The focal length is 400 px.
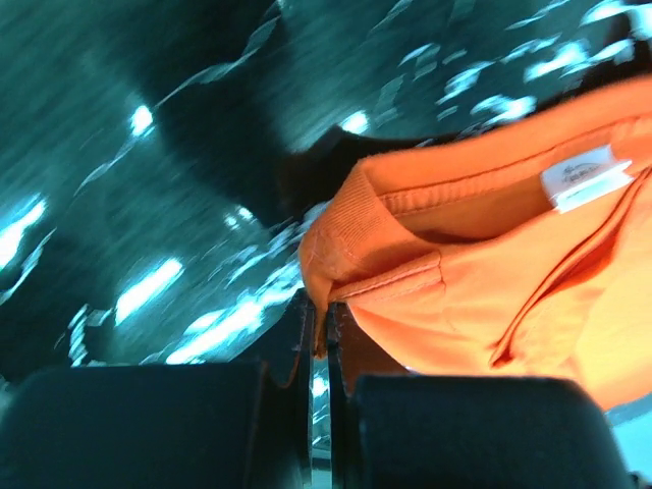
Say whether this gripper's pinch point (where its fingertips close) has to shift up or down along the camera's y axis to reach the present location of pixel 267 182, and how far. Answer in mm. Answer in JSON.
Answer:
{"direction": "up", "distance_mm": 40}

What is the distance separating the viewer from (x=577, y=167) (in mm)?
146

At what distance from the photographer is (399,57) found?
0.110 meters

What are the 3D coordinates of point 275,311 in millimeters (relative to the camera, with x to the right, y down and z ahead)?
(-24, 29, 181)

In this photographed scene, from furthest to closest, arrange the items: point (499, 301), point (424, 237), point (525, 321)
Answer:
point (525, 321) → point (499, 301) → point (424, 237)

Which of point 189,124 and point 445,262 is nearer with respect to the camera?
point 189,124

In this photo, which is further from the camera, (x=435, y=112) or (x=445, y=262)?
(x=445, y=262)

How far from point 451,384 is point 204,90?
3.78 inches

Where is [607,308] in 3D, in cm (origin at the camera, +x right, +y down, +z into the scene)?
(16.6, 3.6, 23.3)

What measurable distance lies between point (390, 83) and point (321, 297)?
0.229ft

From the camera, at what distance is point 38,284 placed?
0.134 m

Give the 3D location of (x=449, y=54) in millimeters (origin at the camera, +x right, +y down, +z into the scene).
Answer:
(35, -56, 113)

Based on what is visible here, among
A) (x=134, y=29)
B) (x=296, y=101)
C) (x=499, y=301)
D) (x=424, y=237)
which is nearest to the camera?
(x=134, y=29)

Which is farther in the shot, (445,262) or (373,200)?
(445,262)

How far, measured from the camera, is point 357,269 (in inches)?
5.25

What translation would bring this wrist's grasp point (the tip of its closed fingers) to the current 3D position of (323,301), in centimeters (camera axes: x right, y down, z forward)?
(0.1, -0.2, -1.7)

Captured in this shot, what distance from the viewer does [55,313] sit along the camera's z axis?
14.6cm

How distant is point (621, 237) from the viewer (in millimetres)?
183

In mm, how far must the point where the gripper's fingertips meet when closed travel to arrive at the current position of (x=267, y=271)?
27

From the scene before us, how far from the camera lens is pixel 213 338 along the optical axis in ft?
0.600

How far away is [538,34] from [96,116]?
126 mm

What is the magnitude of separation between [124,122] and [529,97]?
0.411 ft

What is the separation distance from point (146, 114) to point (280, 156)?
3.9 cm

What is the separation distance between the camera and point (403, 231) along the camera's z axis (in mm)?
135

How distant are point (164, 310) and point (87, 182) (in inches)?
2.55

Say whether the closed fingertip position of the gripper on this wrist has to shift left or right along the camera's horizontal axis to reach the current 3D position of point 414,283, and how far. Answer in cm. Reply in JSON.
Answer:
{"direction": "right", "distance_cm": 3.4}

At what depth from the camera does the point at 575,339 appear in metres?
0.252
